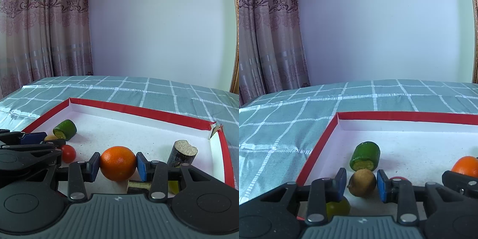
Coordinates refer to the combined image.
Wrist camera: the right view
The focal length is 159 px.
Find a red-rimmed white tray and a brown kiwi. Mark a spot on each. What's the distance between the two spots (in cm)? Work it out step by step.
Red-rimmed white tray: at (337, 118), depth: about 26.4 cm
Brown kiwi: at (363, 182), depth: about 13.8 cm
Difference in the image plane: about 8.1 cm
Depth difference = 26.4 - 13.8 = 12.6 cm
Straight-line distance = sqrt(difference in the image plane^2 + depth difference^2) = sqrt(8.1^2 + 12.6^2) = 15.0 cm
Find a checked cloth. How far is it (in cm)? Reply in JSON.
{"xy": [282, 127], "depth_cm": 30.5}
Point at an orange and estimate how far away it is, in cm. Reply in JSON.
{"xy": [467, 166], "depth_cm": 12.8}
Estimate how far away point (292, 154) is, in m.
0.228
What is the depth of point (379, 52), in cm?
95.4
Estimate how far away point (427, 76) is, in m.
0.947
